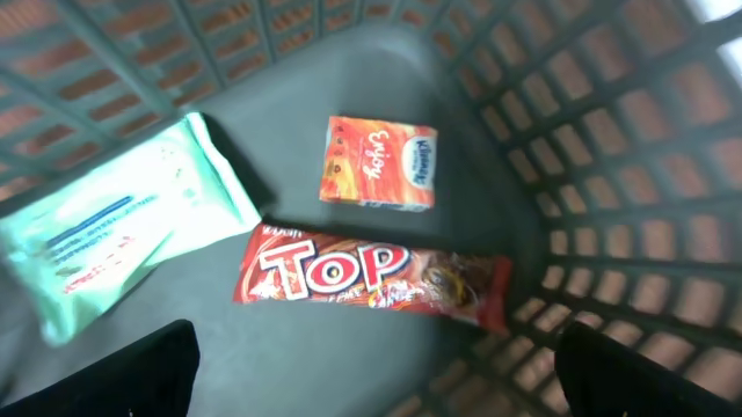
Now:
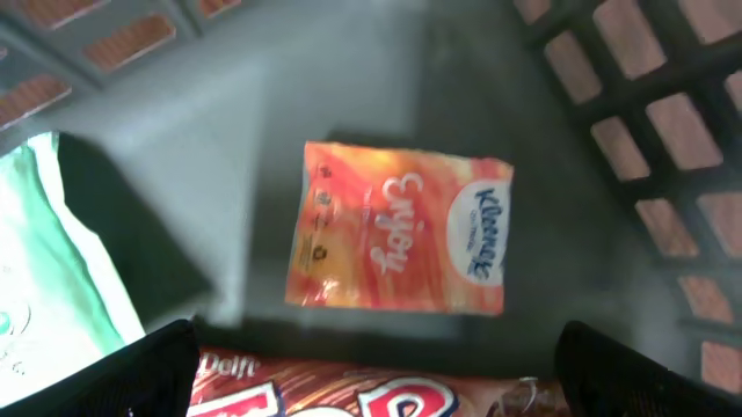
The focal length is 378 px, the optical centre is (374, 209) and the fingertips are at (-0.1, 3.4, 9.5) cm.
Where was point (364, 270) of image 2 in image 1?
[360, 178]
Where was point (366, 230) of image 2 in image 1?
[360, 157]
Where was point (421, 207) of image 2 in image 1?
[388, 147]
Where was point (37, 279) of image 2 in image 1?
[200, 174]
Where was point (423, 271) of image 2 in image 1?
[390, 179]
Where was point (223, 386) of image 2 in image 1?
[285, 240]
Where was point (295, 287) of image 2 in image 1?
[325, 187]
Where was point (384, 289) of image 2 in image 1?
[370, 188]
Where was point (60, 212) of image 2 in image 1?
[206, 148]
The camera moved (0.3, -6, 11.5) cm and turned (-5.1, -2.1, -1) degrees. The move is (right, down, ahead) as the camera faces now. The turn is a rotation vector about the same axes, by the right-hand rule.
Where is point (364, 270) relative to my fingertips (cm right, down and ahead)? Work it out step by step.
Match in image 1: (360, 178)
Lens distortion: small
Without the rotation = (360, 178) rotated by (5.1, 2.1, 1) degrees = (375, 144)
Parallax in y = 144 − 270 = -126 px
Pixels from centre = 144 − 209 = -65 px
Depth = (focal length × move down − pixels from centre × move ahead) ÷ parallax = (378 × (-6) − (-65) × 11.5) ÷ (-126) = (-2268 − (-747.5)) ÷ (-126) = -1520.5 ÷ (-126) = 12.1 cm
Right of the camera = (x − centre x) × depth ÷ focal length = (364 − 374) × 12.1 ÷ 378 = -0.3 cm
Down from the camera = (y − centre y) × depth ÷ focal length = (270 − 209) × 12.1 ÷ 378 = 2.0 cm
Offset = (right, down, depth) − fingertips = (-0.3, 2.0, 12.1) − (-0.1, 3.4, 9.5) = (-0.2, -1.4, 2.6) cm
If I closed now, would that point be between the fingertips? no
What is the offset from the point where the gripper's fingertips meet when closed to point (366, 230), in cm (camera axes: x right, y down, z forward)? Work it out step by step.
Match in image 1: (360, 157)
Lens distortion: small
Without the rotation = (360, 157) rotated by (5.1, 2.1, 1) degrees = (375, 122)
Parallax in y = 122 − 230 = -108 px
Pixels from centre = 122 − 209 = -87 px
Depth = (focal length × move down − pixels from centre × move ahead) ÷ parallax = (378 × (-6) − (-87) × 11.5) ÷ (-108) = (-2268 − (-1000.5)) ÷ (-108) = -1267.5 ÷ (-108) = 11.7 cm
Right of the camera = (x − centre x) × depth ÷ focal length = (366 − 374) × 11.7 ÷ 378 = -0.2 cm
Down from the camera = (y − centre y) × depth ÷ focal length = (230 − 209) × 11.7 ÷ 378 = 0.7 cm
Offset = (right, down, depth) − fingertips = (-0.2, 0.7, 11.7) − (-0.1, 3.4, 9.5) = (-0.1, -2.7, 2.2) cm
If I closed now, would that point be between the fingertips? no
